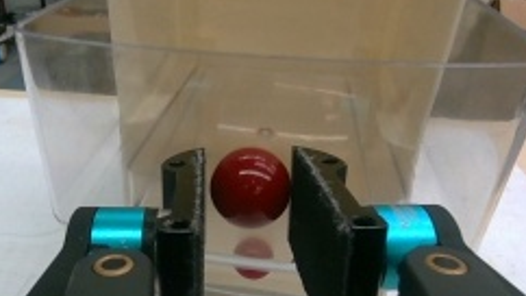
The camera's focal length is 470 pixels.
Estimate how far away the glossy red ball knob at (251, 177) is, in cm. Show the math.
Actual span ≈ 1.9 cm
Edges: (251, 149), (251, 227)
Span in pixels = 227 − 149 = 78 px
Distance from the camera = focal length × actual span / span in pixels = 470 × 1.9 / 78 = 11.4 cm
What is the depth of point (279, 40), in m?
0.29
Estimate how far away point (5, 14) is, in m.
2.94
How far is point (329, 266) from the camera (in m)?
0.08
